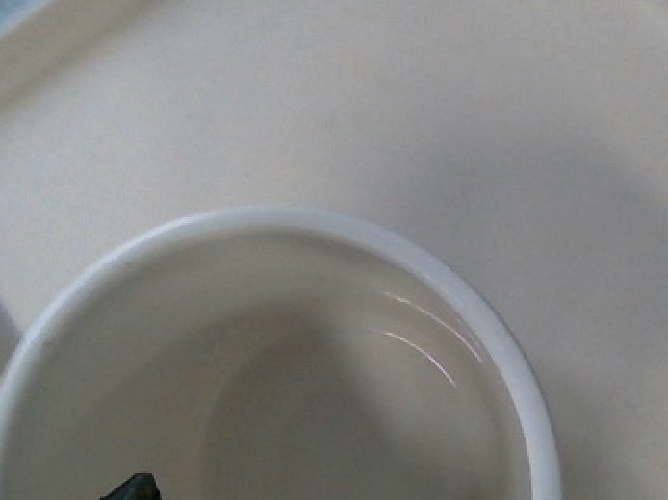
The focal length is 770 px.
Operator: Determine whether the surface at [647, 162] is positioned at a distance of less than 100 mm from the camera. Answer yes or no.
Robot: no
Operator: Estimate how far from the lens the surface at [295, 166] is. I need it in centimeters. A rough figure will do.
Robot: 24 cm
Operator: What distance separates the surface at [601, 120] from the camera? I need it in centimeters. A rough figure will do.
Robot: 22 cm
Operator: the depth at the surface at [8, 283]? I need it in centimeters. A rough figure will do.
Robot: 24 cm
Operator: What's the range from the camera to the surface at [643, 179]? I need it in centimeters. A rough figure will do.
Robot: 22 cm
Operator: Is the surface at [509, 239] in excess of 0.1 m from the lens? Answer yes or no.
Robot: yes
